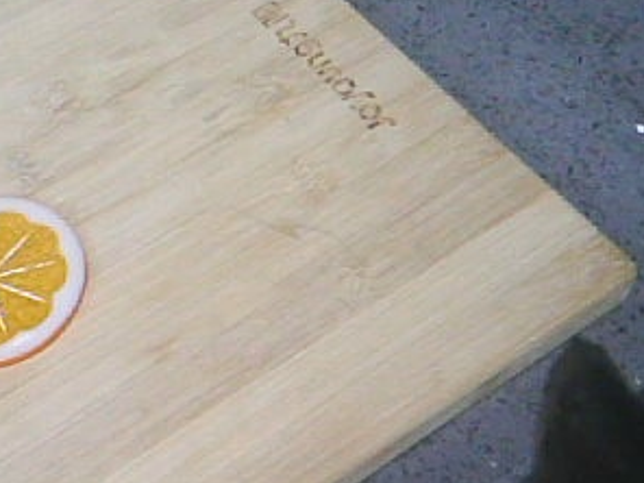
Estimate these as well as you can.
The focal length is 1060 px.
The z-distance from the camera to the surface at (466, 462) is 302 millimeters.
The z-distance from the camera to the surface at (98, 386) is 296 millimeters.
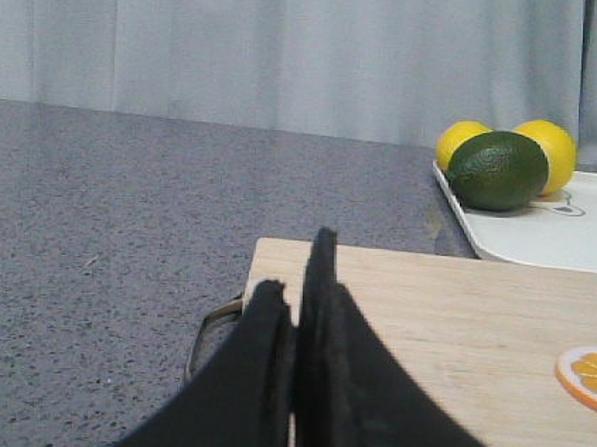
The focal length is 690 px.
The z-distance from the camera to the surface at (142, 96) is 767 millimeters.
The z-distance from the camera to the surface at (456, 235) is 517 millimeters.
